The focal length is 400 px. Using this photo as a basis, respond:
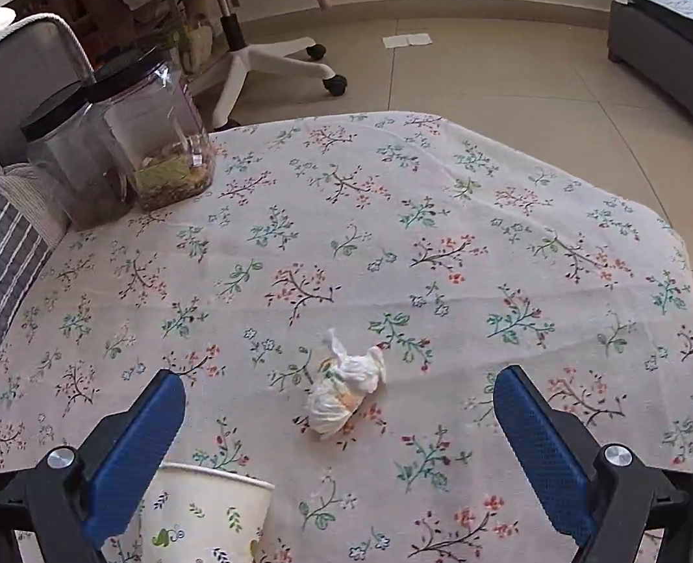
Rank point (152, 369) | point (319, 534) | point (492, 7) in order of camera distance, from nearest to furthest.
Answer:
point (319, 534) < point (152, 369) < point (492, 7)

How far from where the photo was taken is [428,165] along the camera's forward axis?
371 millimetres

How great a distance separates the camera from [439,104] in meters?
0.930

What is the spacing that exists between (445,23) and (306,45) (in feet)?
1.942

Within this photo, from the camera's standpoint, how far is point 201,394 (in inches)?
10.34

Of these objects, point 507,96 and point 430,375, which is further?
point 507,96

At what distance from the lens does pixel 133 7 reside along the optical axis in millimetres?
663

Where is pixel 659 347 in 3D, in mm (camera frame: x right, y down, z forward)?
(212, 47, 208)

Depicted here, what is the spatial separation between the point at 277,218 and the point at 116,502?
31.1cm

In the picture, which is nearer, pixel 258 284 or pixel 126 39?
pixel 258 284

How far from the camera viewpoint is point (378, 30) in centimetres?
134.8

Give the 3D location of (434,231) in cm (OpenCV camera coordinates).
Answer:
(7.1, -4.0, 31.6)

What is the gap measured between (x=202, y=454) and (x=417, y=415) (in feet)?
0.465

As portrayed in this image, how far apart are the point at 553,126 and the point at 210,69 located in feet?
3.214

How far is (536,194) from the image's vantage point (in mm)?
344

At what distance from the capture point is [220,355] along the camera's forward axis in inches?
11.06

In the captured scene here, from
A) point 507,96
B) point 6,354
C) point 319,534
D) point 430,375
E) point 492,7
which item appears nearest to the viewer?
point 319,534

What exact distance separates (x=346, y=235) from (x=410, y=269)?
0.064 m

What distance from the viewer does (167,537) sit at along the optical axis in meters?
0.158

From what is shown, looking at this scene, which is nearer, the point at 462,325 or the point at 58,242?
the point at 462,325

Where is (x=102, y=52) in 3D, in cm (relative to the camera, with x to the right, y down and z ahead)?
(-86.9, -80.7, 105.9)

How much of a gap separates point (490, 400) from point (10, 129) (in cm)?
56.5

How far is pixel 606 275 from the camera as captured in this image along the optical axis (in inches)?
10.01
